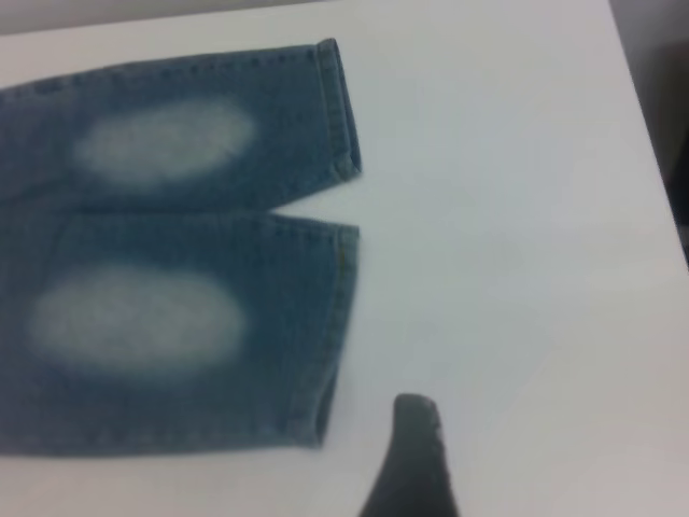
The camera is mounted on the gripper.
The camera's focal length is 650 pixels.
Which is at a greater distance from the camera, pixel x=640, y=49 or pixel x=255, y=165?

pixel x=640, y=49

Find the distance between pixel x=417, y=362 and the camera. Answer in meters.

0.489 m

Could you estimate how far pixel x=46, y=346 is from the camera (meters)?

0.533 m

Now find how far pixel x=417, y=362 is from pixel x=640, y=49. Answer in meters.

0.720 m

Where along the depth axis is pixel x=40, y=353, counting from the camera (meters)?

0.528 m

